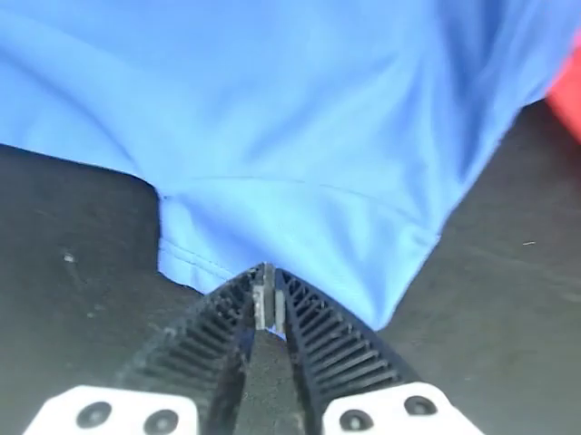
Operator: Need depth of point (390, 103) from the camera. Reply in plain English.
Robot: Point (390, 103) sits 0.194 metres from the camera.
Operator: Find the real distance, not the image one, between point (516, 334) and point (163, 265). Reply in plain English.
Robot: The real-world distance between point (516, 334) and point (163, 265) is approximately 0.196 metres.
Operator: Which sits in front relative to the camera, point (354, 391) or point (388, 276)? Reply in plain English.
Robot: Checking point (354, 391) against point (388, 276), the one with less depth is point (354, 391).
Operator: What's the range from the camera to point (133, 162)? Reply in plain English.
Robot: The camera depth at point (133, 162) is 0.194 metres.
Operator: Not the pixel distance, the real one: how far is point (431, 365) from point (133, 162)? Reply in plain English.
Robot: The estimated distance from point (133, 162) to point (431, 365) is 0.194 metres.
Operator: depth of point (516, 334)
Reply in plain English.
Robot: Looking through the camera, point (516, 334) is about 0.229 metres away.
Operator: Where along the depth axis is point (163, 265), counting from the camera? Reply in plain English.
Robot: Point (163, 265) lies at roughly 0.217 metres from the camera.
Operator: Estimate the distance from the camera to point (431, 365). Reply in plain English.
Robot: The range from the camera to point (431, 365) is 0.236 metres.
